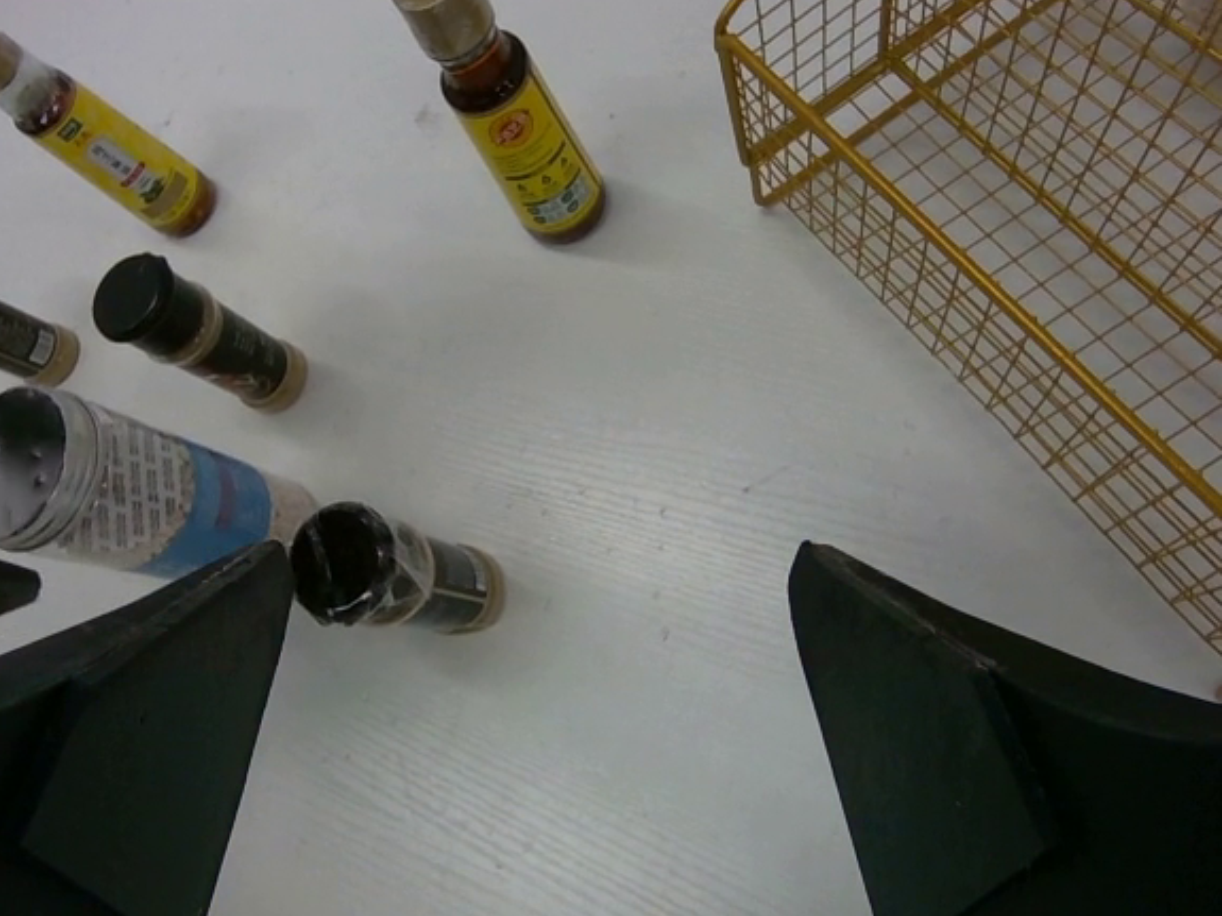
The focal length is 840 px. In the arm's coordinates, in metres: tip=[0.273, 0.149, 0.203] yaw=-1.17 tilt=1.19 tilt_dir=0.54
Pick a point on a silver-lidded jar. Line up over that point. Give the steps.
Silver-lidded jar: pixel (54, 475)
Spot straight below the gripper: (710, 641)
Gap right in the picture: about -0.191 m
Gap up in the picture: about 0.047 m
Picture right, in the arm's axes = (cos(yaw), sin(yaw)) = (cos(-1.17), sin(-1.17)) = (0.390, -0.921)
Picture up, in the arm's axes = (-sin(yaw), cos(yaw)) = (0.921, 0.390)
Move = gap right * picture right + gap up * picture up = -0.191 * (0.390, -0.921) + 0.047 * (0.921, 0.390) = (-0.031, 0.194) m
Goal = tip + move = (0.273, 0.149) + (-0.031, 0.194) = (0.242, 0.343) m
Distance to move = sqrt((-0.031)^2 + 0.194^2) = 0.196 m
Lined up before moving (within 0.02 m)? 0.196 >= 0.02, so no
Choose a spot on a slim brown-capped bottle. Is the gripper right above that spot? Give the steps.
Slim brown-capped bottle: pixel (530, 147)
Spot straight below the gripper: (710, 641)
Gap right in the picture: about -0.050 m
Gap up in the picture: about 0.190 m
Picture right, in the arm's axes = (cos(yaw), sin(yaw)) = (cos(-1.17), sin(-1.17)) = (0.390, -0.921)
Picture up, in the arm's axes = (-sin(yaw), cos(yaw)) = (0.921, 0.390)
Move = gap right * picture right + gap up * picture up = -0.050 * (0.390, -0.921) + 0.190 * (0.921, 0.390) = (0.155, 0.120) m
Goal = tip + move = (0.273, 0.149) + (0.155, 0.120) = (0.428, 0.269) m
Distance to move = sqrt(0.155^2 + 0.120^2) = 0.196 m
Lined up (within 0.02 m)? 0.196 >= 0.02, so no
